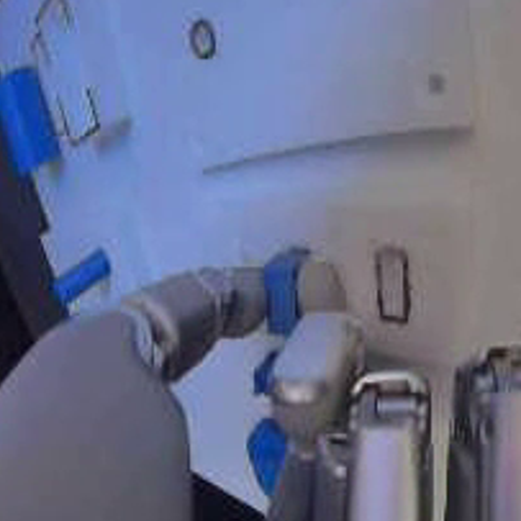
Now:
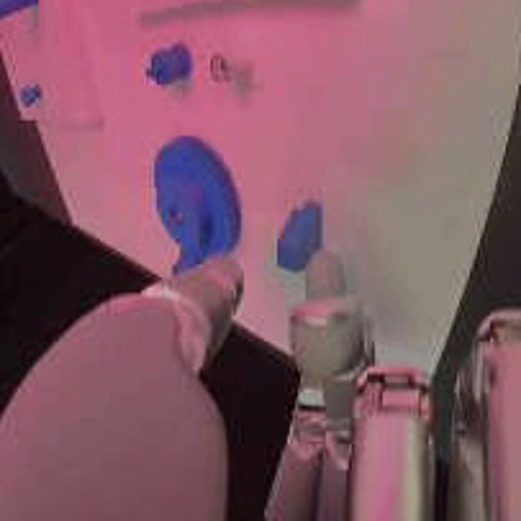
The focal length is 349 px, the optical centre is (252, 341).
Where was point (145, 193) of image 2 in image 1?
[221, 457]
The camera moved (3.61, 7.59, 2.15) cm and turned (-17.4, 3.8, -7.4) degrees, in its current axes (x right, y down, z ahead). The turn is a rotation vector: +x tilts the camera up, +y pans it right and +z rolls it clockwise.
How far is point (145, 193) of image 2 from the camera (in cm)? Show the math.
Match in image 1: (221, 457)
Lens distortion: too large to triangulate
Estimated depth ≈ 25.1 cm
